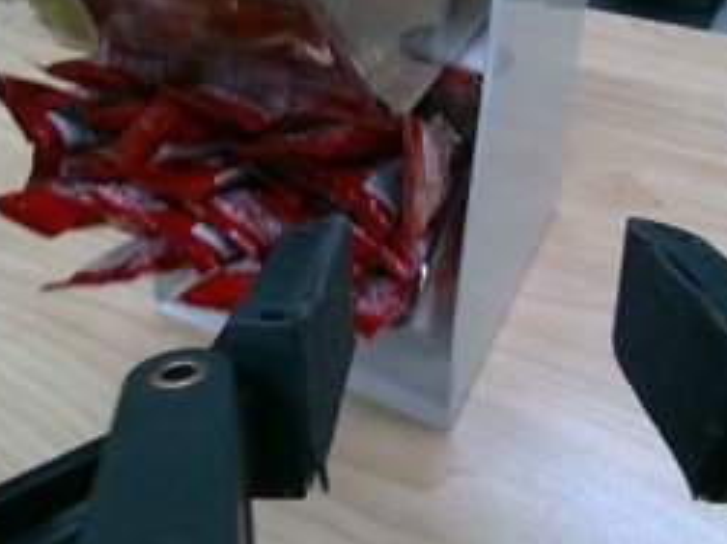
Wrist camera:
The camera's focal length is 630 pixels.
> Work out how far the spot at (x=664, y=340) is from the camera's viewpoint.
85 mm
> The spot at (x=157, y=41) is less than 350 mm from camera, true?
yes
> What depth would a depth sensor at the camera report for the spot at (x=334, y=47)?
110 mm
